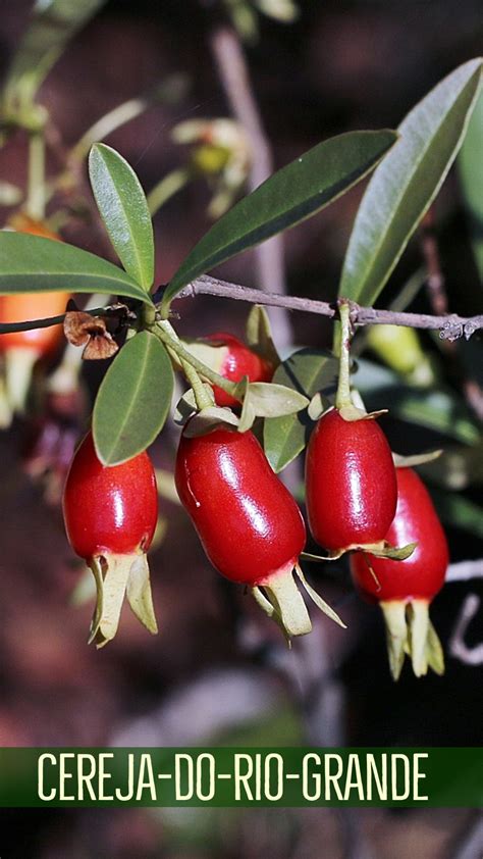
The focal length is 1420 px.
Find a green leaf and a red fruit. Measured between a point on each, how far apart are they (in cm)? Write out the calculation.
Green leaf: pixel (285, 200), depth ≈ 18.7 cm
Red fruit: pixel (112, 533), depth ≈ 19.1 cm
Offset in the image plane ≈ 5.0 cm
Depth offset = 19.1 - 18.7 = 0.4 cm
Straight-line distance = √(offset in the image plane² + depth offset²) = √(5.0² + 0.4²) = 5.0 cm
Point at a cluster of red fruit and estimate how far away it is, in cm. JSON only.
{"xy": [269, 521], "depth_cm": 19.0}
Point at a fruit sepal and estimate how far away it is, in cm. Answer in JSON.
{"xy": [369, 549], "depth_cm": 19.5}
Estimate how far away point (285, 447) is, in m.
0.205
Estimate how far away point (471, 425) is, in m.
0.286
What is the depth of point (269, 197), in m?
0.189
